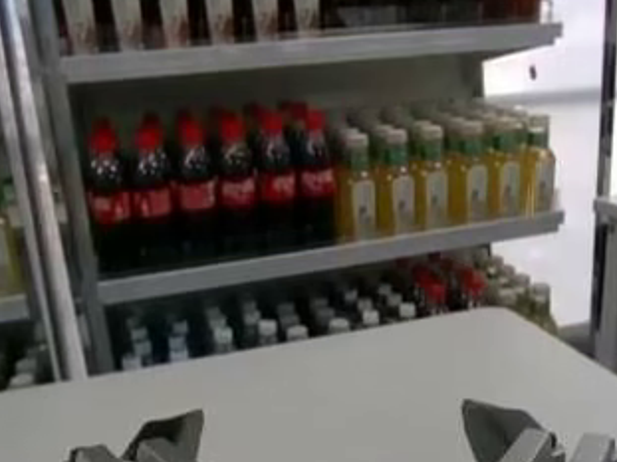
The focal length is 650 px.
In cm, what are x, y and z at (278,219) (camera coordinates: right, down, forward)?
(-5.3, -2.0, 117.9)

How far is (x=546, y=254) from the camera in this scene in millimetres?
1971

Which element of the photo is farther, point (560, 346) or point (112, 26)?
point (112, 26)

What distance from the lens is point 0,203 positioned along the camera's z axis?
1.07 meters

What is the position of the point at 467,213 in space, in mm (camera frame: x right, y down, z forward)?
(307, -33, 1255)

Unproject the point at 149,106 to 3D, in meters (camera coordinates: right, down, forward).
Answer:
(-0.332, -0.260, 1.386)

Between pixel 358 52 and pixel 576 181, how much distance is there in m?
1.09

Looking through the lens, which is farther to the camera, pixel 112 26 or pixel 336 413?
pixel 112 26

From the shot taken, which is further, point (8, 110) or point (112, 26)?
point (112, 26)

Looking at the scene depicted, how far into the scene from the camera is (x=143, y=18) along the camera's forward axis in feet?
3.65

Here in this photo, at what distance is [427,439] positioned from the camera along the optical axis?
451mm

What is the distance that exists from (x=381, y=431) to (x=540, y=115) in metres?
0.99

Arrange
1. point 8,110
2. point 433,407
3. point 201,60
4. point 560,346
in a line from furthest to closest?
point 201,60, point 8,110, point 560,346, point 433,407

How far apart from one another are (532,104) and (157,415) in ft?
5.21

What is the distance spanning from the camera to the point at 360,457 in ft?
1.43

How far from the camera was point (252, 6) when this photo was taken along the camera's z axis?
3.699 feet

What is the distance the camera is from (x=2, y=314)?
1057 mm

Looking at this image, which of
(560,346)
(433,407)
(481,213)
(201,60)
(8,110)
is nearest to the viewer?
(433,407)

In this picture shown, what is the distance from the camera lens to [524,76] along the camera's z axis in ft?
5.72

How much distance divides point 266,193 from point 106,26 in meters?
0.38

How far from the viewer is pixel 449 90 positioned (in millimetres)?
1608

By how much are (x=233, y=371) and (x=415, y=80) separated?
114.9 centimetres

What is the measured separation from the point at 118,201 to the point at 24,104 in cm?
22.5
